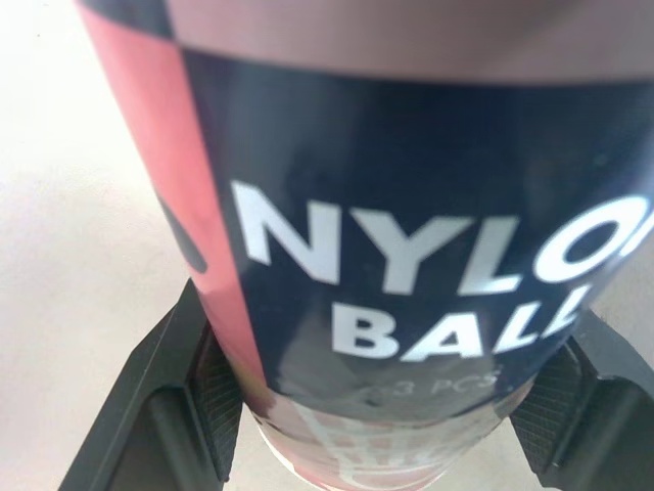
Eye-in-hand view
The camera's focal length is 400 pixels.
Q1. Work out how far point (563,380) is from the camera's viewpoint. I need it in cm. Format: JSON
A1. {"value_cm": 6.1}

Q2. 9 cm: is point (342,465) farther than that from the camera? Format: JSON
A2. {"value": false}

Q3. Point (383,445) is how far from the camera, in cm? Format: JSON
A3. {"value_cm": 6.2}

